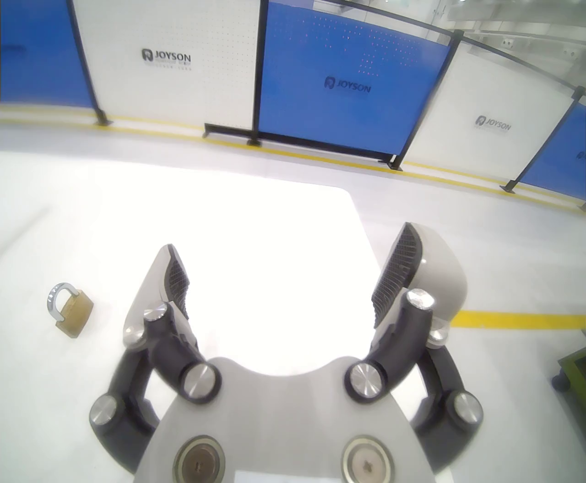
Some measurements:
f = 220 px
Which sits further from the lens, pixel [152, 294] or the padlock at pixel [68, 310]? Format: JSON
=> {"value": "padlock at pixel [68, 310]"}
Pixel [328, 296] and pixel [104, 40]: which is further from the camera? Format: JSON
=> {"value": "pixel [104, 40]"}
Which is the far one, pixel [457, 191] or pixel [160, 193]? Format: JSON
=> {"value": "pixel [457, 191]"}
